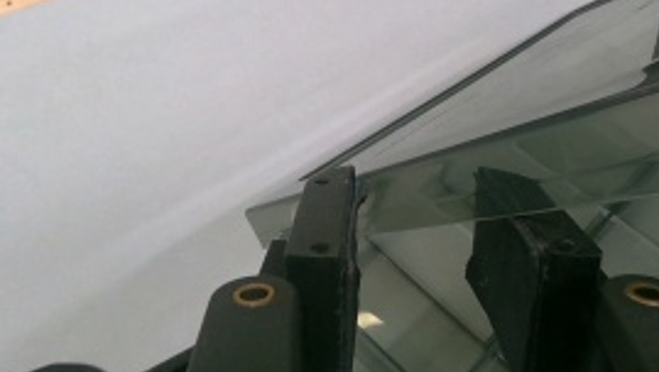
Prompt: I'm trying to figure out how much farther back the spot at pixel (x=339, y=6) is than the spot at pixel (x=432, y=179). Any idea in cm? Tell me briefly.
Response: 22.0 cm more distance.

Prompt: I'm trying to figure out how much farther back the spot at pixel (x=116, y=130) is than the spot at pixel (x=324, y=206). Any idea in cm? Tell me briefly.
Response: 13.9 cm more distance.

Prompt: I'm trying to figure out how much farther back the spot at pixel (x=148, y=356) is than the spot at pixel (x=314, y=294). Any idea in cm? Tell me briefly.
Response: 9.5 cm more distance.

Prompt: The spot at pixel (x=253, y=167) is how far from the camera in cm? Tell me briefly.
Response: 22.9 cm from the camera.

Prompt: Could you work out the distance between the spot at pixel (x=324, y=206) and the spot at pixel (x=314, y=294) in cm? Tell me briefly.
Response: Just about 2.0 cm.

